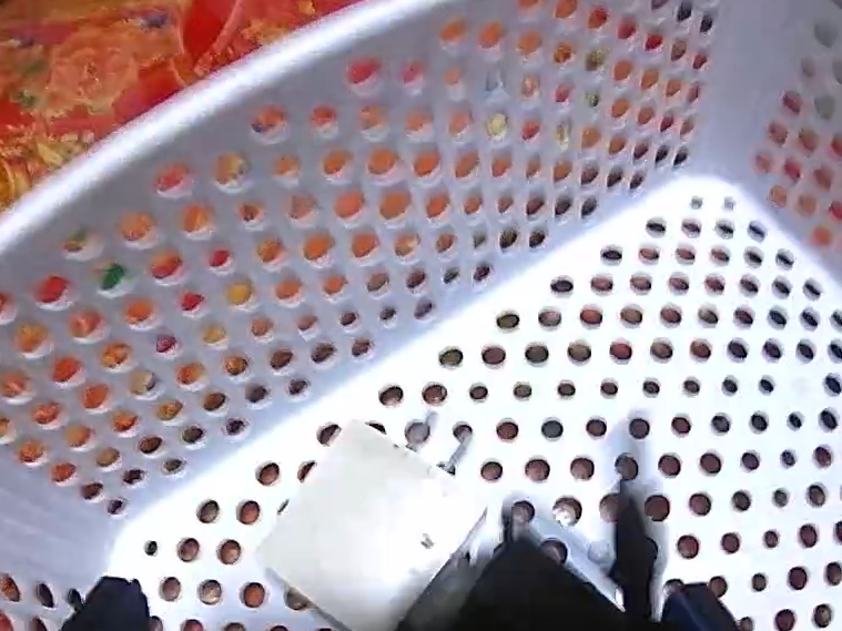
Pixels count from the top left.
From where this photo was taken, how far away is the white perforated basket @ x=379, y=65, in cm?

13.7 cm

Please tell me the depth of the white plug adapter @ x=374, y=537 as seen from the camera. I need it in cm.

18.0 cm

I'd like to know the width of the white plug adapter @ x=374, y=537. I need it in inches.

1.8 in

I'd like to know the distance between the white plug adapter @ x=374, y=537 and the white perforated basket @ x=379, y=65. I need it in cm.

11.8 cm

